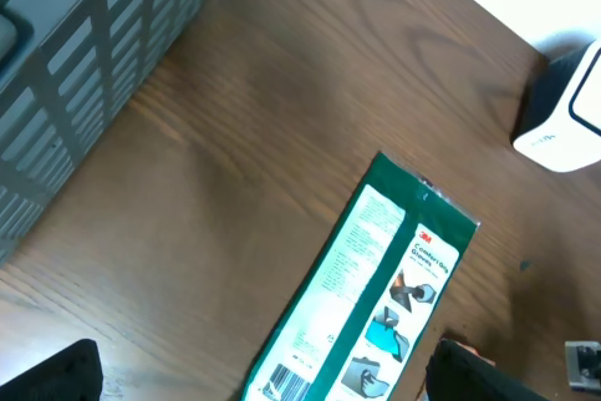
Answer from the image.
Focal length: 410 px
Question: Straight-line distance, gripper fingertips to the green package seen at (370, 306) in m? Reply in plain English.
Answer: Approximately 0.32 m.

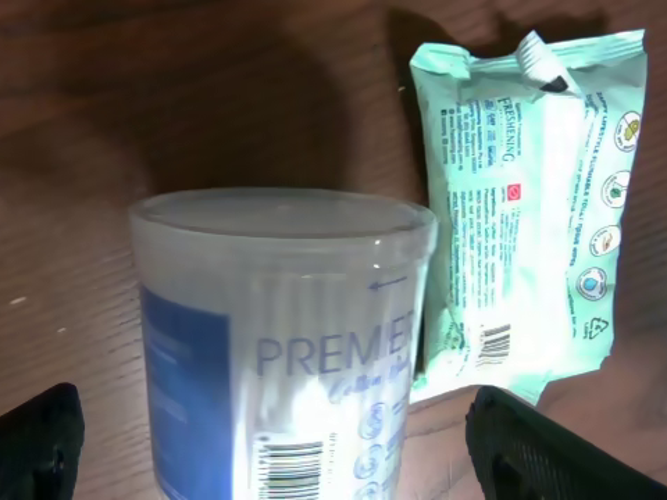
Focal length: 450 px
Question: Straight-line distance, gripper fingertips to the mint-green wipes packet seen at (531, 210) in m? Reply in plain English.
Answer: Approximately 0.11 m.

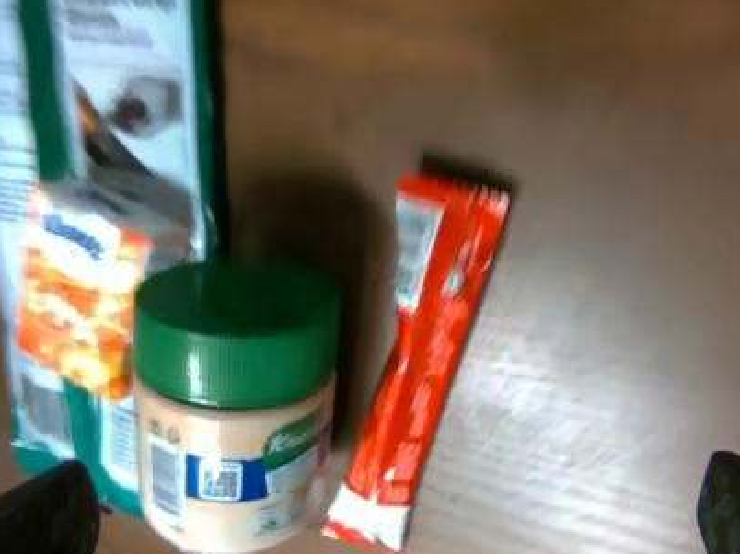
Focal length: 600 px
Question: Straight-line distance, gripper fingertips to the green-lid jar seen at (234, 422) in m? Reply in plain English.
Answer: Approximately 0.09 m.

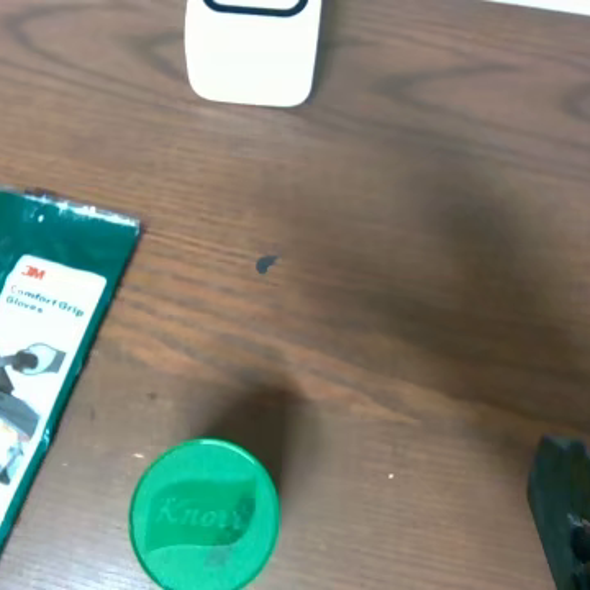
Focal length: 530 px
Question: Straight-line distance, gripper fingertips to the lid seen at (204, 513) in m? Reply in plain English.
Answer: Approximately 0.15 m.

